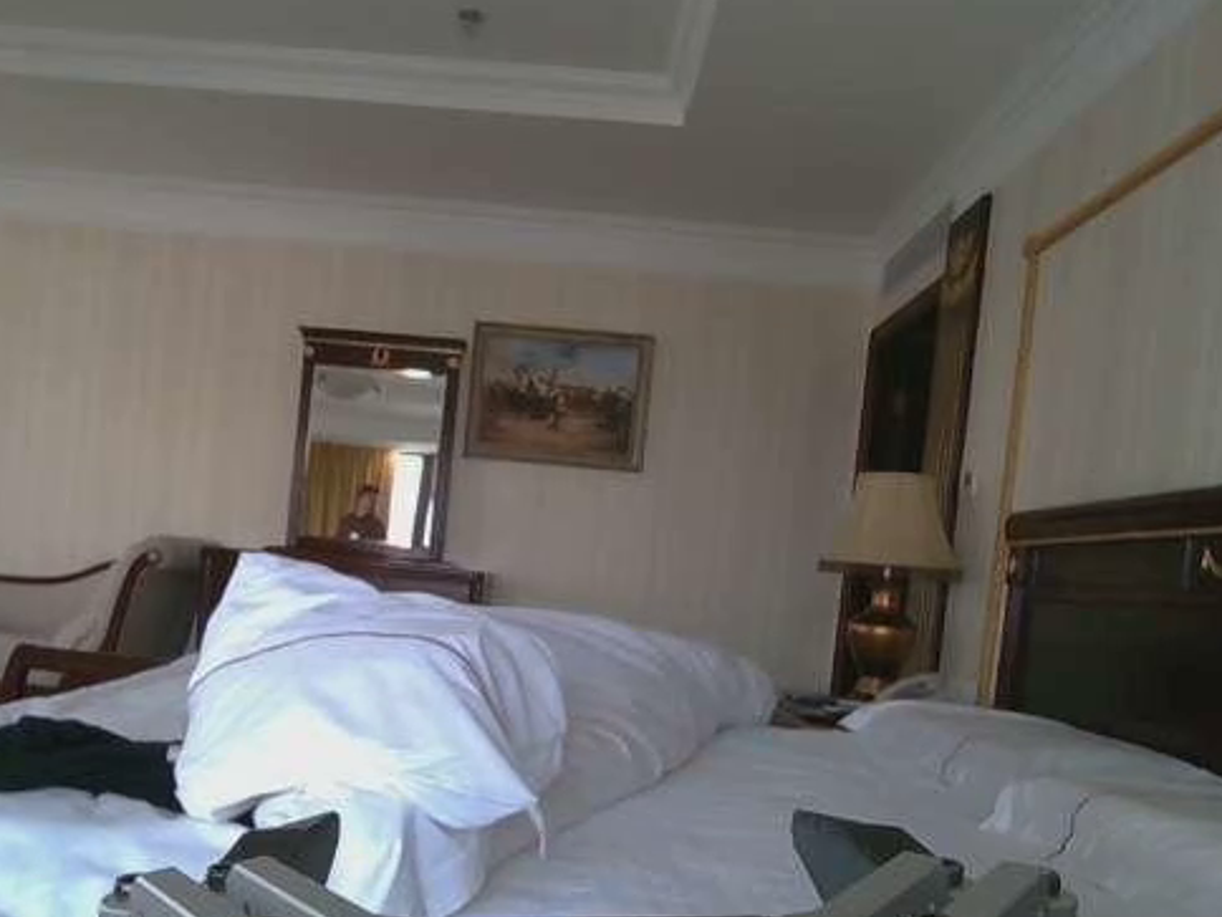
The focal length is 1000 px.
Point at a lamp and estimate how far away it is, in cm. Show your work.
Position in the image: (895, 539)
Endpoints: (865, 472), (911, 648)
Span in the image = √((911 − 865)² + (648 − 472)²) = 182 px
Actual span ≈ 55.6 cm
Distance from the camera = focal length × actual span ÷ span in the image = 1000 × 55.6 ÷ 182 = 305.5 cm
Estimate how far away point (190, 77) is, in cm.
340.6
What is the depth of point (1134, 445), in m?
2.184
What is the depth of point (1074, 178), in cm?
258.7
